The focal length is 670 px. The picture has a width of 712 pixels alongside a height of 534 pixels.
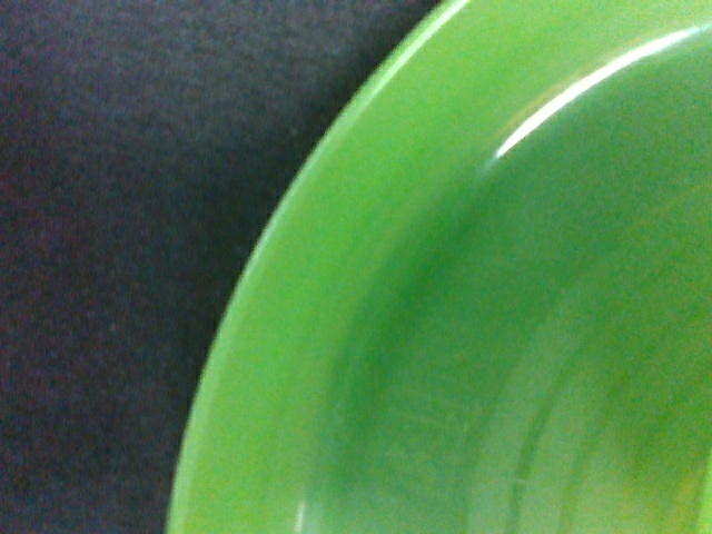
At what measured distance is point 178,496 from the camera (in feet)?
0.24

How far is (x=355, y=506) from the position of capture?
91mm

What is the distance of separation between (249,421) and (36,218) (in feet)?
0.15

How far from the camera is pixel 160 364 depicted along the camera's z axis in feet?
0.32

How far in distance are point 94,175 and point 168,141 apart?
0.45 inches

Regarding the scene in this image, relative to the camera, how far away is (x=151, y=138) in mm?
96

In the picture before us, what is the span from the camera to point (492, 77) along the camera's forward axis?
8.3 centimetres

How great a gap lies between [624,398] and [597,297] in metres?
0.01

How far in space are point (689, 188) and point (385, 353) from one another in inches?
1.84

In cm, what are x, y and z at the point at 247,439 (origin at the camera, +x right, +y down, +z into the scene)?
(-1.3, 2.0, 7.9)

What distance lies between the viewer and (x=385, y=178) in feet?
0.27

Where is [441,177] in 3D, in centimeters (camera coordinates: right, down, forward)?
(1.1, -1.2, 8.6)

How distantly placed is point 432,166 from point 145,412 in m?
0.05

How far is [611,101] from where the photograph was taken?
90 mm

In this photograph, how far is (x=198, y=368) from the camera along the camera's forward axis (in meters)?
0.10

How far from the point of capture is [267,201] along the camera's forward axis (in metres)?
0.10

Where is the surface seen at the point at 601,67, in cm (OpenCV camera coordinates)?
(3.2, -2.6, 8.9)

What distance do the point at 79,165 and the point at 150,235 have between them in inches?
0.55
